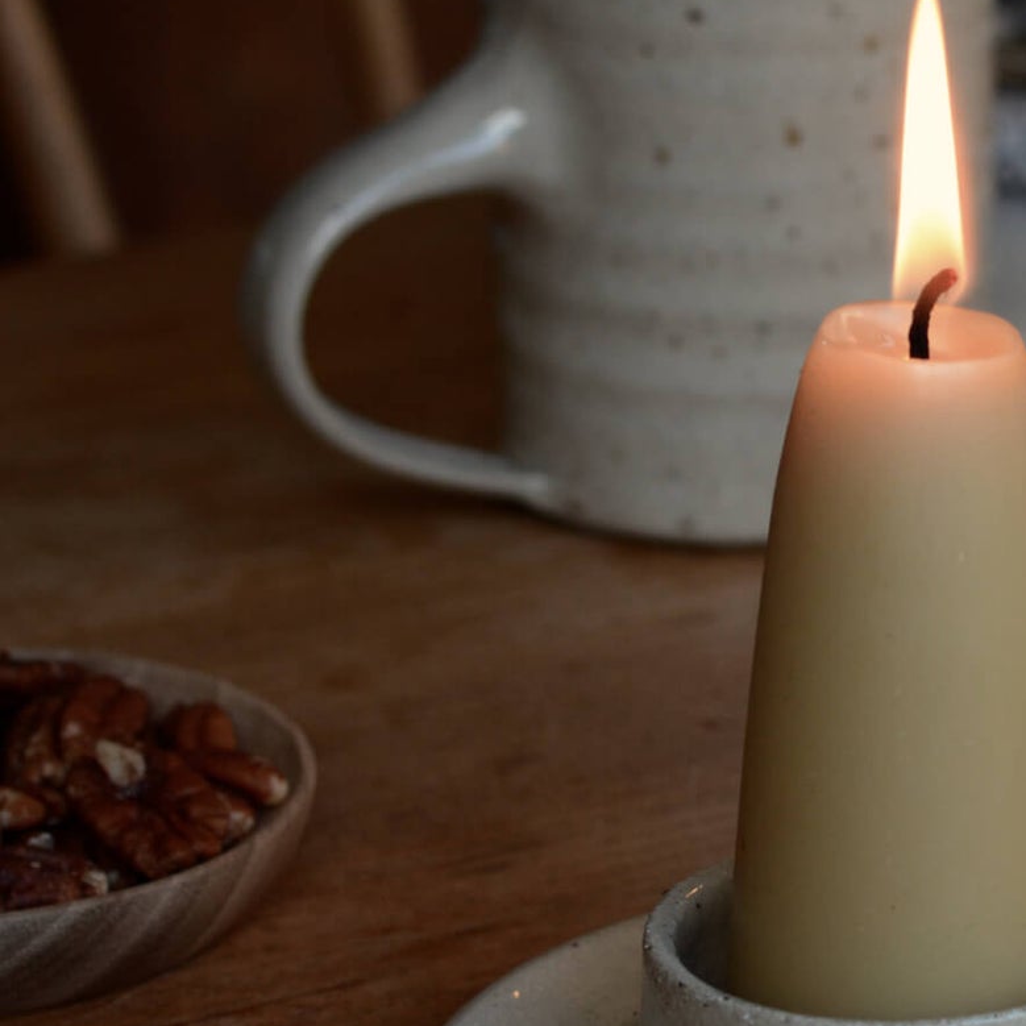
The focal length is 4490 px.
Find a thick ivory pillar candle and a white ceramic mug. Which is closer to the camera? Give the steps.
Thick ivory pillar candle: pixel (914, 685), depth ≈ 56.4 cm
White ceramic mug: pixel (667, 148), depth ≈ 79.9 cm
Compare the depths: 56.4 < 79.9
Closer to the camera: thick ivory pillar candle
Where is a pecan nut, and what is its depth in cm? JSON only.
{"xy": [158, 817], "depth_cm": 64.9}
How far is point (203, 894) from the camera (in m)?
0.641
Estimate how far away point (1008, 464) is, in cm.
56.3
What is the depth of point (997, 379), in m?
0.561
